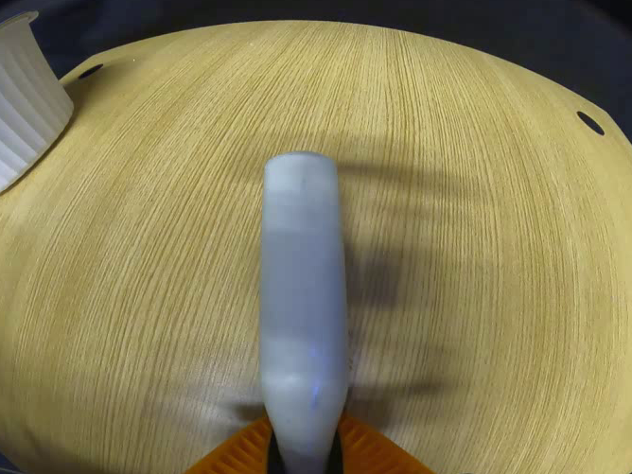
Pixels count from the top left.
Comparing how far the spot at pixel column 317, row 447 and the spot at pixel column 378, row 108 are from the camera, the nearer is the spot at pixel column 317, row 447.
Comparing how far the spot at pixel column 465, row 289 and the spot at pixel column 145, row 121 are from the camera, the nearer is the spot at pixel column 465, row 289.
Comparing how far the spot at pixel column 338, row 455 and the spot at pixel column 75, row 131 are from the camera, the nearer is the spot at pixel column 338, row 455.
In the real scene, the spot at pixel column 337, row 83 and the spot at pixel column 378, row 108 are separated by 48 millimeters, point to point.
